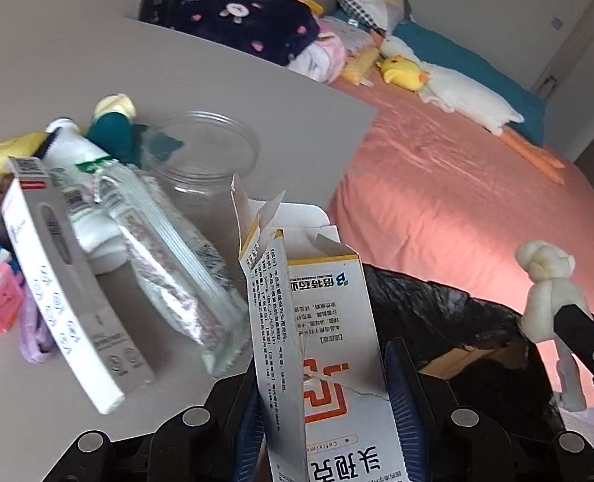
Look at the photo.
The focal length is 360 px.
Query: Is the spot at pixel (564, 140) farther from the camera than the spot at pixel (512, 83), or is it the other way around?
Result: the spot at pixel (564, 140)
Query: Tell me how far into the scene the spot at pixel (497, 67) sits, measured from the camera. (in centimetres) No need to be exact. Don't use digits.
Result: two hundred forty-one centimetres
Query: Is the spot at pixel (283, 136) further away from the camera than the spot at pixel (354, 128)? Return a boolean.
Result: false
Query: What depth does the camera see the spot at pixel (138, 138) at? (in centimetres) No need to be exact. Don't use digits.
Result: twenty-nine centimetres
